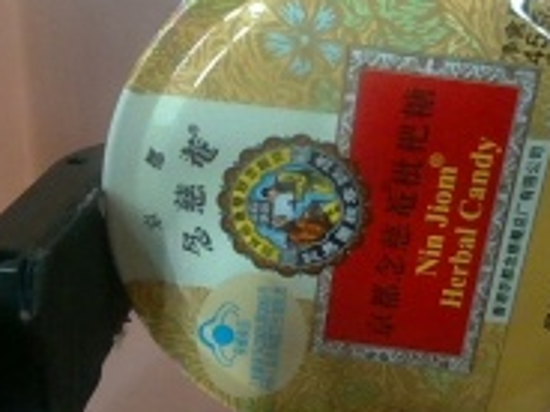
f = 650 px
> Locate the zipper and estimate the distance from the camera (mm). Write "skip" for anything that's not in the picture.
skip
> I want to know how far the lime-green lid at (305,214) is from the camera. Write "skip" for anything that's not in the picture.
skip
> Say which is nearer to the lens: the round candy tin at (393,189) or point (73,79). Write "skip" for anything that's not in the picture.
The round candy tin at (393,189).
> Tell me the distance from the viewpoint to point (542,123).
About 72 mm.
